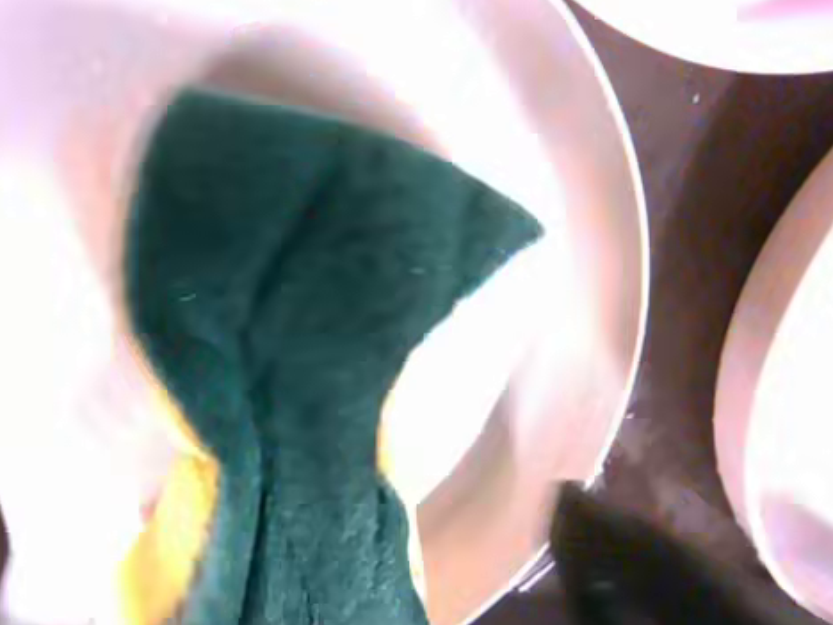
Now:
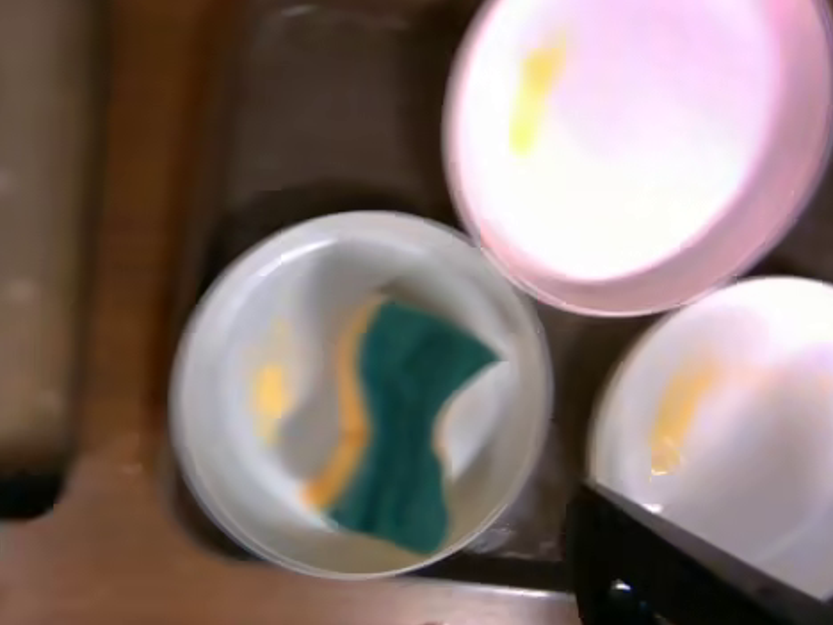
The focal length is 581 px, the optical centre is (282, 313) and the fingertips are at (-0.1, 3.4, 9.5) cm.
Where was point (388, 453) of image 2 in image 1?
[257, 509]
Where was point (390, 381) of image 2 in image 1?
[233, 328]
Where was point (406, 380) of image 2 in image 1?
[276, 317]
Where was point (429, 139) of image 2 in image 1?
out of view
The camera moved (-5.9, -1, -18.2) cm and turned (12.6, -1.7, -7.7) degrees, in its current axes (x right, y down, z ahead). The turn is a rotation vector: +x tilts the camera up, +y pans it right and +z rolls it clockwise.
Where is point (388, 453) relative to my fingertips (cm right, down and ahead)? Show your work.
Same point in image 1: (257, 509)
Lens distortion: small
With the camera's turn undone = (257, 509) rotated by (-12.6, 1.7, 7.7) degrees = (235, 660)
Parallax in y = 660 - 453 = 207 px
Pixels from centre = 660 - 313 = 347 px
Depth = (focal length · move down - pixels from centre · move ahead) / parallax = (581 · (-1) - 347 · (-18.2)) / 207 = (-581 - (-6315.4)) / 207 = 5734.4 / 207 = 27.7 cm
Right of the camera = (x - centre x) · depth / focal length = (388 - 282) · 27.7 / 581 = 5.1 cm
Down from the camera = (y - centre y) · depth / focal length = (453 - 313) · 27.7 / 581 = 6.7 cm
Offset = (right, down, depth) - fingertips = (5.1, 6.7, 27.7) - (-0.1, 3.4, 9.5) = (5.2, 3.3, 18.2) cm
Would closing now pinch that exact spot? no
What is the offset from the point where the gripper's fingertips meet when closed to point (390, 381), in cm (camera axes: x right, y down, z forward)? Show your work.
Same point in image 1: (233, 328)
Lens distortion: small
With the camera's turn undone = (233, 328) rotated by (-12.6, 1.7, 7.7) degrees = (239, 452)
Parallax in x = 239 - 390 = -151 px
Pixels from centre = 239 - 282 = -43 px
Depth = (focal length · move right - pixels from centre · move ahead) / parallax = (581 · (-5.9) - (-43) · (-18.2)) / (-151) = (-3427.9 - 782.6) / (-151) = -4210.5 / (-151) = 27.9 cm
Right of the camera = (x - centre x) · depth / focal length = (390 - 282) · 27.9 / 581 = 5.2 cm
Down from the camera = (y - centre y) · depth / focal length = (381 - 313) · 27.9 / 581 = 3.3 cm
Offset = (right, down, depth) - fingertips = (5.2, 3.3, 27.9) - (-0.1, 3.4, 9.5) = (5.3, -0.1, 18.4) cm
Would closing now pinch that exact spot? no
